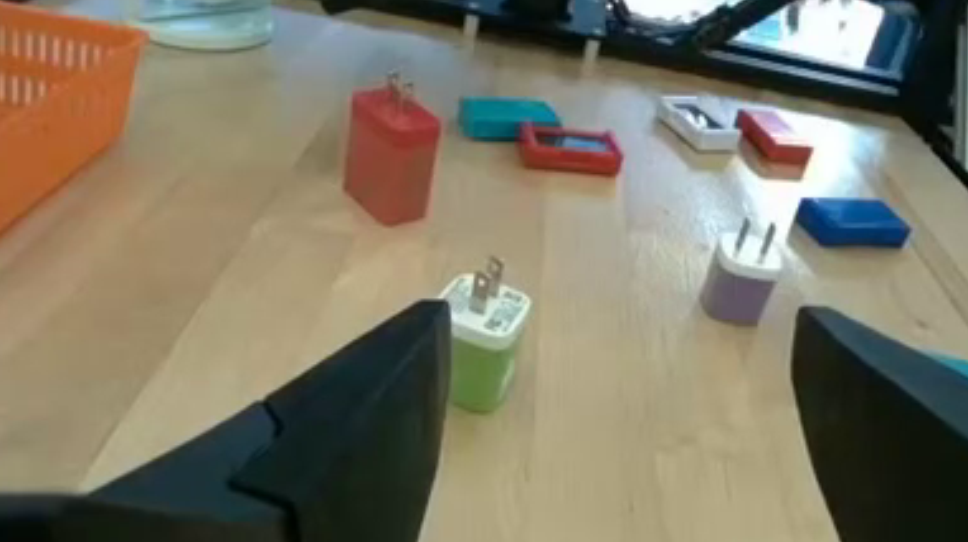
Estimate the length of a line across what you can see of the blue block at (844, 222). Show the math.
Real size: about 6.7 cm
Opposite edges: (799, 222), (905, 222)
Apparent size = 905 - 799 = 106 px
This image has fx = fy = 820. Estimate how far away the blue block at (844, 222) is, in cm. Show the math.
Depth = focal length * real size / apparent size = 820 * 6.7 / 106 = 51.8 cm
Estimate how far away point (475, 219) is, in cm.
44.4
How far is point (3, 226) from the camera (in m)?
0.35
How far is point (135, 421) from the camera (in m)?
0.28
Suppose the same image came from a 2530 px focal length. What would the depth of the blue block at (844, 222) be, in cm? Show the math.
Depth = focal length * real size / apparent size = 2530 * 6.7 / 106 = 159.9 cm
